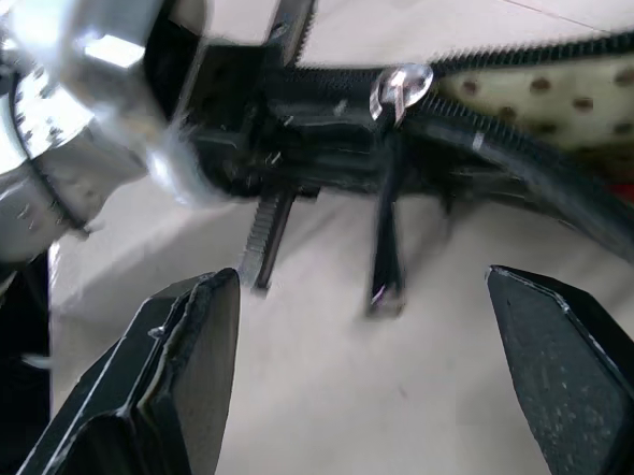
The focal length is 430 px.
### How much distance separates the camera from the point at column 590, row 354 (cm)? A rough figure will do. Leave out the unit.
6

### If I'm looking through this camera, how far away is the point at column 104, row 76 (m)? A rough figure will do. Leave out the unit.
0.10

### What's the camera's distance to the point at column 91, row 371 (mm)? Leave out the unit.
62

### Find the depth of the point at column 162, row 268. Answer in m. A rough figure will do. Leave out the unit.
0.27

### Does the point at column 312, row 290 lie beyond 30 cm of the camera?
no

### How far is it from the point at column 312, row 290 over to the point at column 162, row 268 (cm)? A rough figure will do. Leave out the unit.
12

